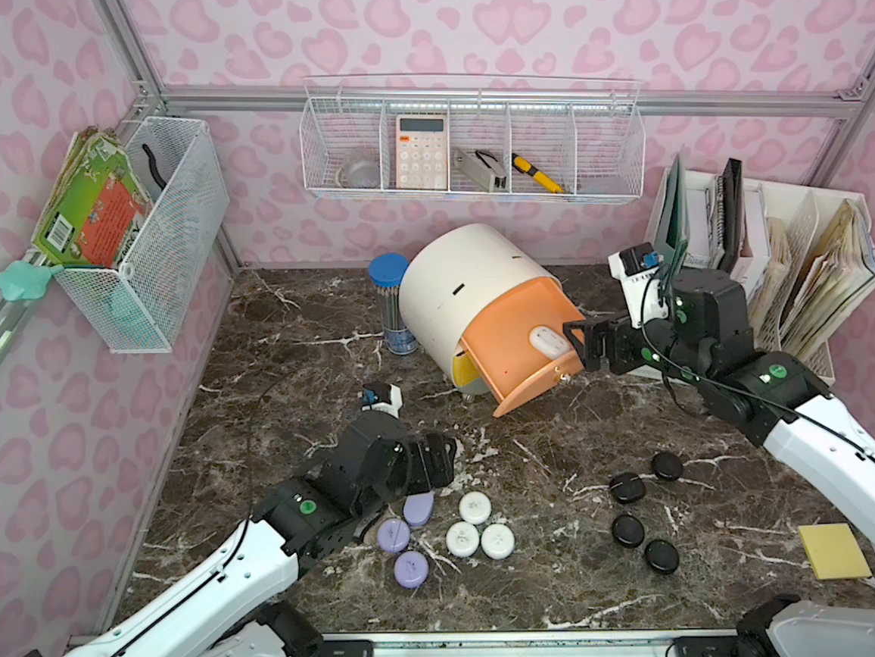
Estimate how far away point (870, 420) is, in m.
0.997
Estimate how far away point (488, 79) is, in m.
0.969
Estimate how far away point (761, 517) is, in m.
0.883
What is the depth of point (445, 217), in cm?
119.1
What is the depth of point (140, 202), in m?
0.839
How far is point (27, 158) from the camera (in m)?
0.719
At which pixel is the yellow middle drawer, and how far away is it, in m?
(464, 370), 0.881 m
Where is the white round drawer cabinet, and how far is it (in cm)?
(450, 274), 93.1 cm
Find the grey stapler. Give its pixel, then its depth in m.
(488, 179), 0.912 m
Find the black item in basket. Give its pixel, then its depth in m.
(151, 157), 0.900 m
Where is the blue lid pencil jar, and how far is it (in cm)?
(387, 270), 94.2 cm
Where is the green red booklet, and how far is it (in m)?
(98, 203), 0.746 m
